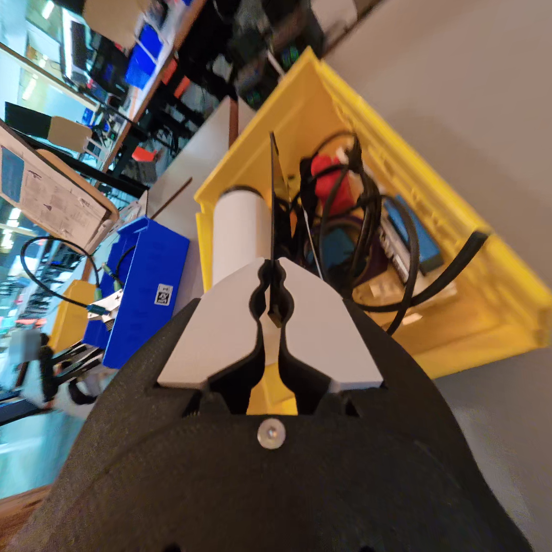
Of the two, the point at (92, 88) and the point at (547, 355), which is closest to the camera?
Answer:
point at (547, 355)
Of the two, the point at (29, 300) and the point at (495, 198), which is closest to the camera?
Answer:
point at (495, 198)
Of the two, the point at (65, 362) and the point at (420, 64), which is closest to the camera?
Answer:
point at (420, 64)
